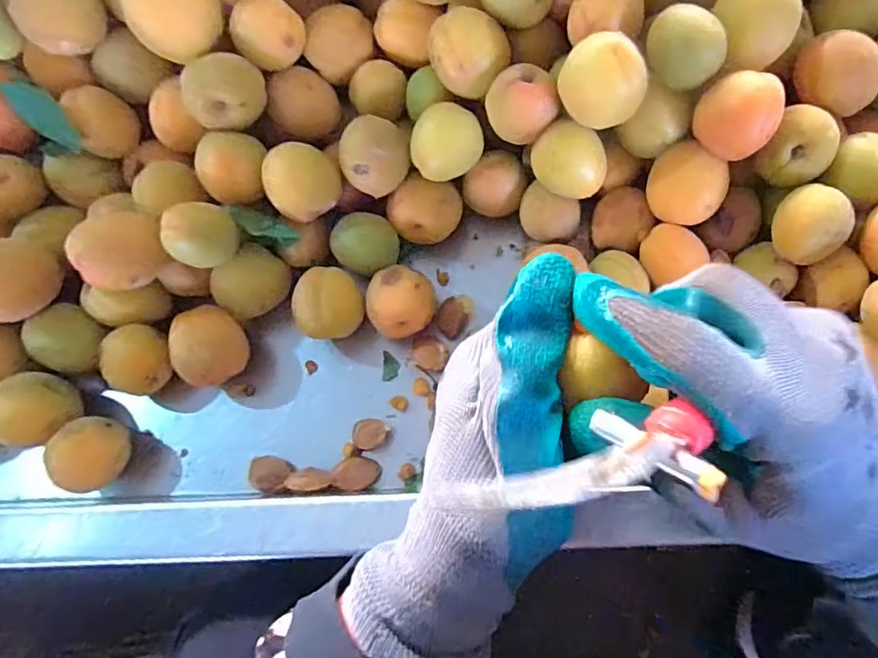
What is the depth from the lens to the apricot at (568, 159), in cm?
31.7
